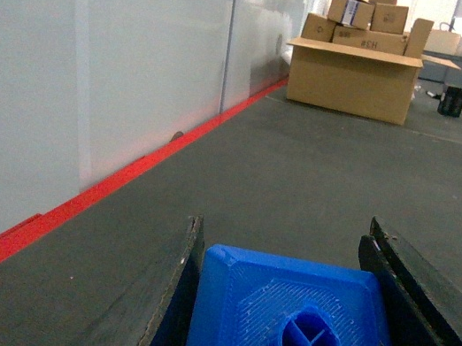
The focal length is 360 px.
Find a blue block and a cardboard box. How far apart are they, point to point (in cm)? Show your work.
Blue block: at (257, 299), depth ≈ 7.0 cm
Cardboard box: at (348, 11), depth ≈ 129.6 cm
Offset across the image ≈ 61.6 cm
Depth offset = 129.6 - 7.0 = 122.6 cm
Distance = sqrt(offset across the image^2 + depth offset^2) = sqrt(61.6^2 + 122.6^2) = 137.2 cm
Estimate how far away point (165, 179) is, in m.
0.701
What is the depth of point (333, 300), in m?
0.073
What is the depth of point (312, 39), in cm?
139.8
